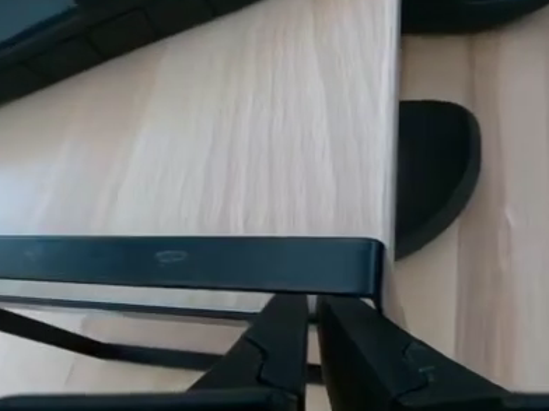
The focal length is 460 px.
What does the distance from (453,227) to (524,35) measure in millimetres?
149

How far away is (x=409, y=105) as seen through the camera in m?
0.286

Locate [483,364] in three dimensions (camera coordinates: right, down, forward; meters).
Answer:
(0.105, 0.080, 0.227)

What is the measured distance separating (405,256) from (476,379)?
0.204 metres

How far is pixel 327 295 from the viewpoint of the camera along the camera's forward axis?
90mm

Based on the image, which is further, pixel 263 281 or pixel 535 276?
pixel 535 276

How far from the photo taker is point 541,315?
0.229 meters

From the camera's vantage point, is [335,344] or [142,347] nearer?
[335,344]

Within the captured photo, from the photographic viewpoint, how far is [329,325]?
0.088m

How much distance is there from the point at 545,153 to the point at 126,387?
28.9cm

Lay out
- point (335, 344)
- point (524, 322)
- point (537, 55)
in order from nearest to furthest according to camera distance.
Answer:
point (335, 344) → point (524, 322) → point (537, 55)

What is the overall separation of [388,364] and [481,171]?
238mm

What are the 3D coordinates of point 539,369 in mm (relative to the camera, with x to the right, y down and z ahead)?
(129, 80, 218)

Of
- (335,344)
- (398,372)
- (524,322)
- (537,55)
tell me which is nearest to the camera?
(398,372)

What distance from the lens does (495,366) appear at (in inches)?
8.84

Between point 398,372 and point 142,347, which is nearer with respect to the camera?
point 398,372

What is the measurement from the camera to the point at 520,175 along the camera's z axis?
26.5 cm

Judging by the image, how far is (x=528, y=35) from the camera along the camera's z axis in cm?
30.6

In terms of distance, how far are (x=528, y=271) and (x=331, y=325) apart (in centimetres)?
19.8

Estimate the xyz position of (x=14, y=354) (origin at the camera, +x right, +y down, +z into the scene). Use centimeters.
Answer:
(-18.7, 10.7, 31.9)

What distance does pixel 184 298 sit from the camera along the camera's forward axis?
109mm

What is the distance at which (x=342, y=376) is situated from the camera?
83 mm

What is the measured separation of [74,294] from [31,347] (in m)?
0.247
